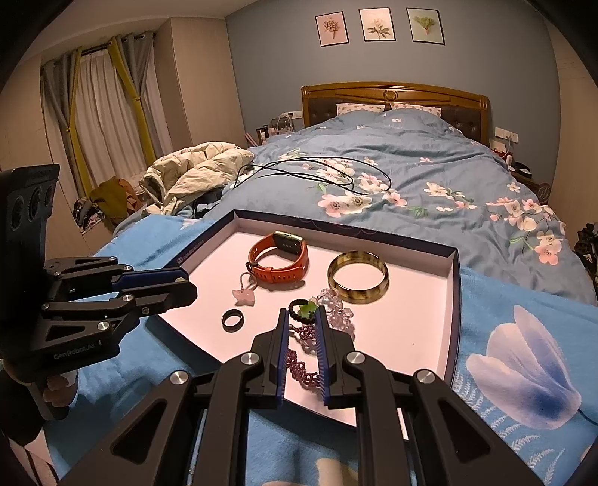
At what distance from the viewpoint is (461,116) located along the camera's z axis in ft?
4.213

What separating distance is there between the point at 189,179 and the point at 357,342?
32.26 inches

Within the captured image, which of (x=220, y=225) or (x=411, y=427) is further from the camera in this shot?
(x=220, y=225)

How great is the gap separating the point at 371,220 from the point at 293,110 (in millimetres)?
2295

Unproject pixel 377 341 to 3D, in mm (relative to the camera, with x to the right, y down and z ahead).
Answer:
(63, 68, 171)

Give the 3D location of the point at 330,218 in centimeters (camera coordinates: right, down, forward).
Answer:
(6.5, -8.8, 49.1)

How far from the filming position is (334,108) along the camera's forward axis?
1.826 m

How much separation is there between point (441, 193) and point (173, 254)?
2.440 feet

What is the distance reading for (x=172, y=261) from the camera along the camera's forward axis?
0.817 ft

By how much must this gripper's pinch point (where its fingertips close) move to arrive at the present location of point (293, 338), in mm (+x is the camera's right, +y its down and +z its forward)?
(-6, 31, 56)

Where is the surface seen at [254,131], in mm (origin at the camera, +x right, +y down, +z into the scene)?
(-583, -1629, 2579)

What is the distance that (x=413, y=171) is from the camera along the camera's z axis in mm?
765

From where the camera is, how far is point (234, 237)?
32.0 cm

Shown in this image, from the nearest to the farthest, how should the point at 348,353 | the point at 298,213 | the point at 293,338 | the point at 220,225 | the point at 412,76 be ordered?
the point at 348,353 → the point at 293,338 → the point at 220,225 → the point at 298,213 → the point at 412,76

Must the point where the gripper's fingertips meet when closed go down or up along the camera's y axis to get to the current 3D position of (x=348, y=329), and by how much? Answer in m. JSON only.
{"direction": "down", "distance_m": 0.020}

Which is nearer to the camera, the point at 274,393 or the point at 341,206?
the point at 274,393

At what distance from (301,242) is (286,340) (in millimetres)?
162

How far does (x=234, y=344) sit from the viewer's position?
0.613 ft

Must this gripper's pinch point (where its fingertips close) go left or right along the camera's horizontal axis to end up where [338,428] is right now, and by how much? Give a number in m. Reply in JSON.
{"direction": "right", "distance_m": 0.025}

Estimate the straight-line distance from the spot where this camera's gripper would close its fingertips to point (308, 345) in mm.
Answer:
60

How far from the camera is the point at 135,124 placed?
1699 millimetres

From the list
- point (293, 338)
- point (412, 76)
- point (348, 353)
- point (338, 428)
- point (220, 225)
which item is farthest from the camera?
point (412, 76)

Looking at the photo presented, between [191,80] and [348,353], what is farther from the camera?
[191,80]

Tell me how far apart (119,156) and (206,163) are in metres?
1.915

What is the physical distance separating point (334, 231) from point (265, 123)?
107.93 inches

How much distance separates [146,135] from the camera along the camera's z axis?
70.91 inches

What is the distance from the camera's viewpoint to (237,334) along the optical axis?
0.641ft
